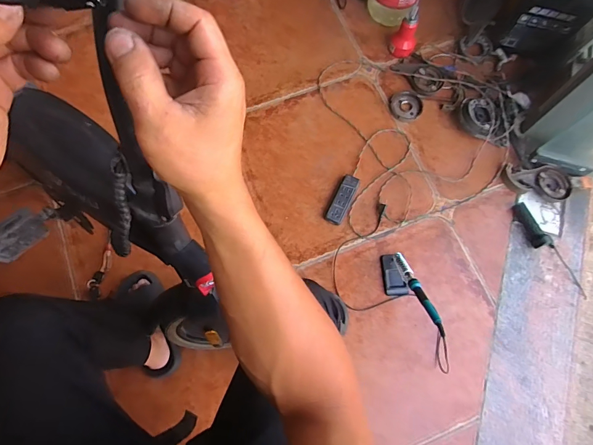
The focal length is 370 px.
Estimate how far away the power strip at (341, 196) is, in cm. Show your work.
Edge pixels: (353, 176), (331, 222)
Actual size ≈ 14.0 cm
Size in the image = √((353 - 331)² + (222 - 176)²) = 51 px
Depth = focal length × actual size / size in the image = 370 × 14.0 / 51 = 101.6 cm
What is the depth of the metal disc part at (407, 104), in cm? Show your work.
Edge pixels: (388, 106), (423, 106)
Actual size ≈ 10.2 cm
Size in the image = 423 - 388 = 35 px
Depth = focal length × actual size / size in the image = 370 × 10.2 / 35 = 107.8 cm
